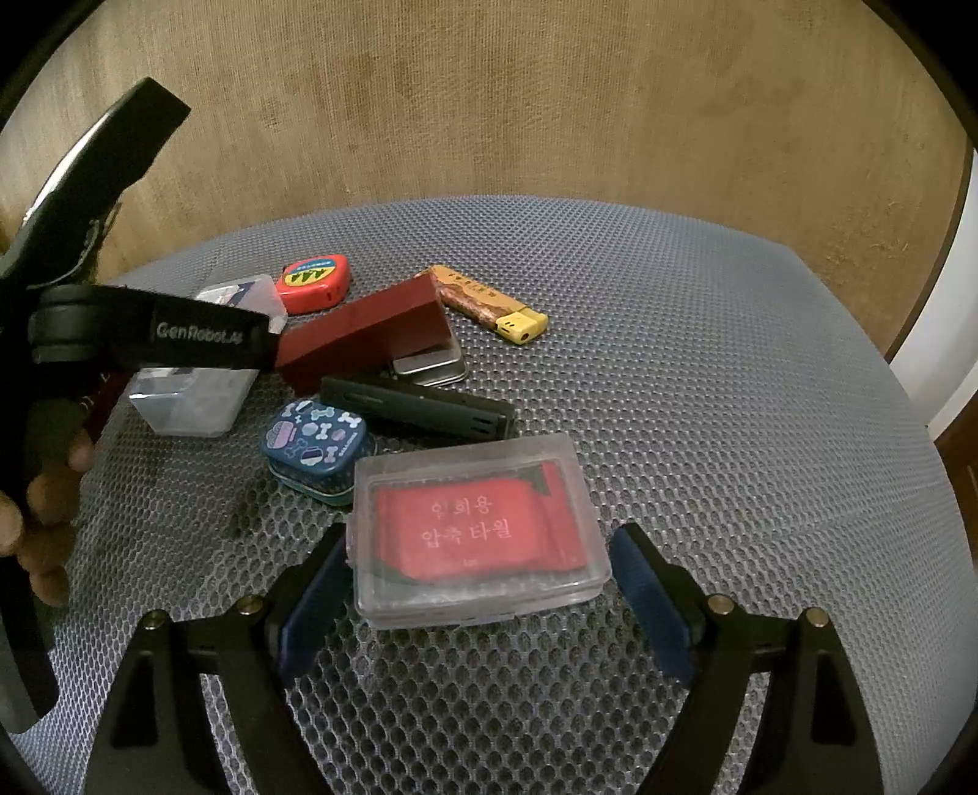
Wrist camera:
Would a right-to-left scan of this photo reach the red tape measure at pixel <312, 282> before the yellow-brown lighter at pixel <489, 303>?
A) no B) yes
A)

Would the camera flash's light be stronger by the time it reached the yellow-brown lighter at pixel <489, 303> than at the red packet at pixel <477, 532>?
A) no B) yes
A)

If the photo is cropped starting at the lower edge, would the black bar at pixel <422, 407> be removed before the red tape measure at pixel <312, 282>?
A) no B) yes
B)

